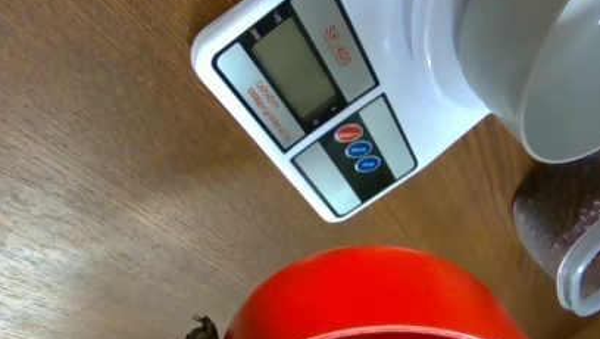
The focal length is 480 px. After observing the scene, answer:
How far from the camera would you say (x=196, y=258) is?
0.270 metres

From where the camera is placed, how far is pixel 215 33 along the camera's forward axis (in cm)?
18.4

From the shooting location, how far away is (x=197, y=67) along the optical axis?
18.8 cm

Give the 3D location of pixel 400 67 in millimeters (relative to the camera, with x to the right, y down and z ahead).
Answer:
(46, -48, 234)

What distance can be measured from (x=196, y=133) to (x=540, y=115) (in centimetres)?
16.2

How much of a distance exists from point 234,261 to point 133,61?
0.146 m

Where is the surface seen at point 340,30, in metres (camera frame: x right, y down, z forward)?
(0.016, -0.058, 0.206)

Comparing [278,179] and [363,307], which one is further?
[278,179]

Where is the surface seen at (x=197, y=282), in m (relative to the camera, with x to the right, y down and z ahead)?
(-0.062, 0.068, 0.283)

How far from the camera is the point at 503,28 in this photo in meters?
0.187

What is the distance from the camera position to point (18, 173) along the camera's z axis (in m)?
0.185

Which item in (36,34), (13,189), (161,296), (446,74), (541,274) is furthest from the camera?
(541,274)

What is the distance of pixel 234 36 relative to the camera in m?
0.185

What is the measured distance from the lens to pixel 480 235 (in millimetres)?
438

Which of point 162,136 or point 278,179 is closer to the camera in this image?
point 162,136

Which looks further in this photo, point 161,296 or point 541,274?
point 541,274

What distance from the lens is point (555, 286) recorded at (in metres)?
0.630

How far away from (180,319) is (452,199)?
0.719 ft

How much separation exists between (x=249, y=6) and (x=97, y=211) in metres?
0.117

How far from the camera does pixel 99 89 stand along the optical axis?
7.28 inches

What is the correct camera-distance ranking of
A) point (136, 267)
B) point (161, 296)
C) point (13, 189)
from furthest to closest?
point (161, 296)
point (136, 267)
point (13, 189)

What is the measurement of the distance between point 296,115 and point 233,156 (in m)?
0.040
